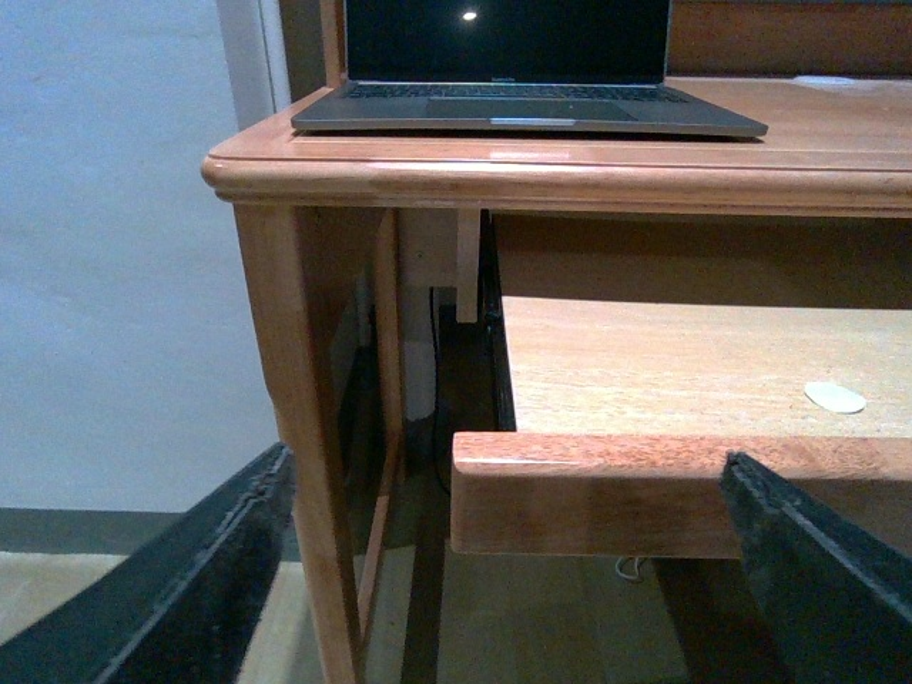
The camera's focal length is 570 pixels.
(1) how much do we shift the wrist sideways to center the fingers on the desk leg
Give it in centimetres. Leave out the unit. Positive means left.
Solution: +11.6
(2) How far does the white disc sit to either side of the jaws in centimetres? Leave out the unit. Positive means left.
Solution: -16.4
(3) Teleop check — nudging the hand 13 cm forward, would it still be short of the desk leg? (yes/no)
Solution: Yes.
